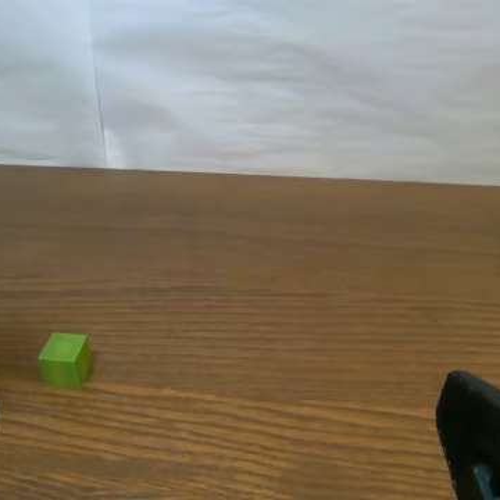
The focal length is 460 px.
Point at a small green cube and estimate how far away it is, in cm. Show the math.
Position in the image: (65, 356)
Opposite edges: (39, 361), (90, 361)
Size in the image = 90 - 39 = 51 px
Real size ≈ 3.4 cm
Distance from the camera = focal length × real size / size in the image = 460 × 3.4 / 51 = 30.7 cm
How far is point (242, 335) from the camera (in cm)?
36.3
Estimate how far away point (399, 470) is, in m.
0.267
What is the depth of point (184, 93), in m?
0.583
